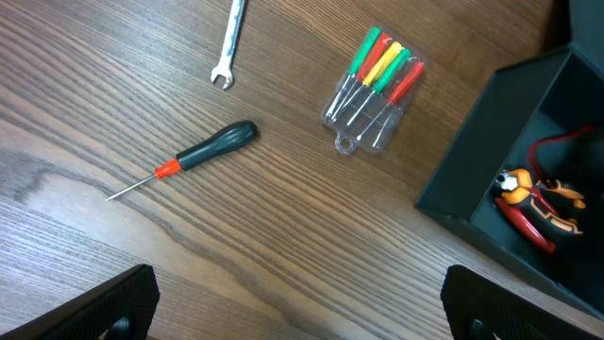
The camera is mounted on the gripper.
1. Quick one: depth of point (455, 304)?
8.9cm
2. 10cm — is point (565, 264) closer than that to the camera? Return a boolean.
false
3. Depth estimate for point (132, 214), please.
28.2cm
